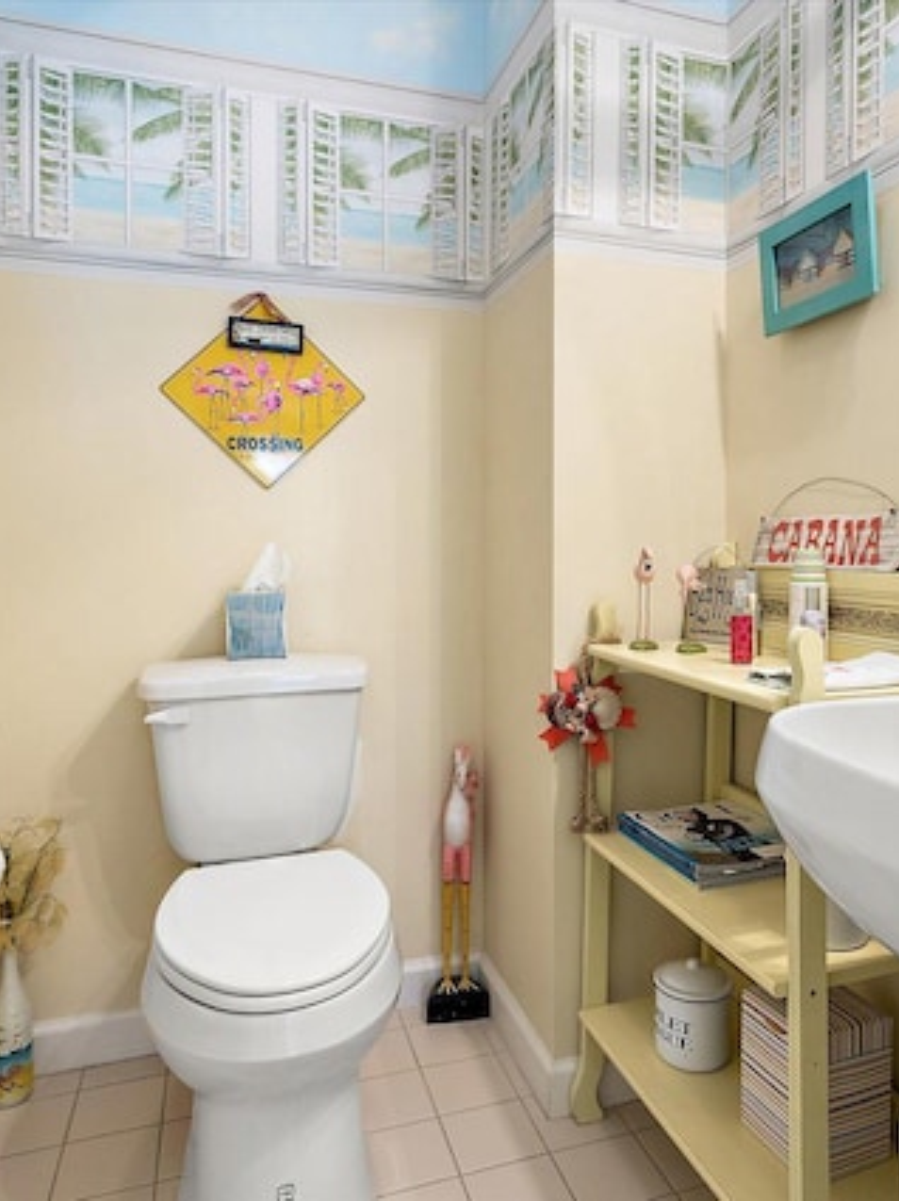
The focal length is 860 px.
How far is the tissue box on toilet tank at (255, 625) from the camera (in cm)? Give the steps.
Edges: (254, 590), (254, 660)
Actual size ≈ 14.9 cm
Apparent size = 660 - 590 = 70 px
Depth = focal length × actual size / apparent size = 860 × 14.9 / 70 = 183.1 cm
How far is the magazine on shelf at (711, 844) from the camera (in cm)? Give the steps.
Edges: (616, 819), (784, 868)
Actual size ≈ 31.3 cm
Apparent size = √((784 - 616)² + (868 - 819)²) = 175 px
Depth = focal length × actual size / apparent size = 860 × 31.3 / 175 = 153.8 cm
